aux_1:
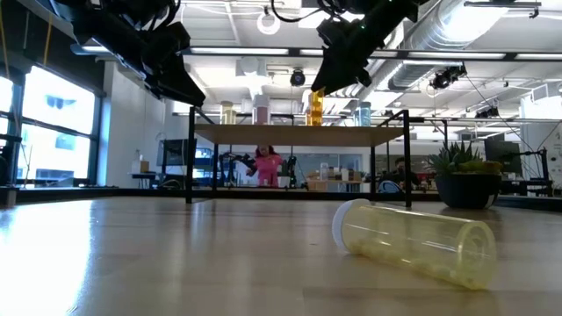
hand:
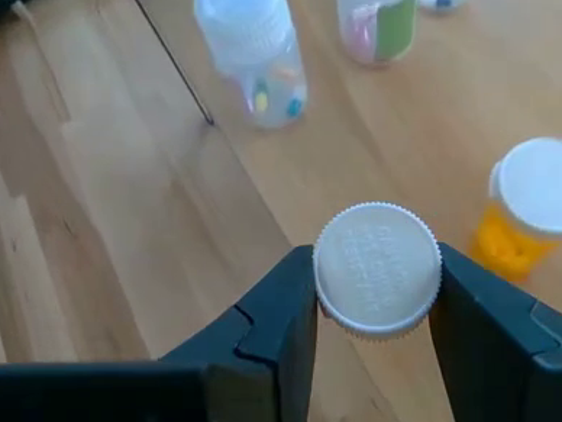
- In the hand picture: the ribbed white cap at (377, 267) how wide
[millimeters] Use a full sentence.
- The true width of the ribbed white cap at (377, 267) is 25 millimetres.
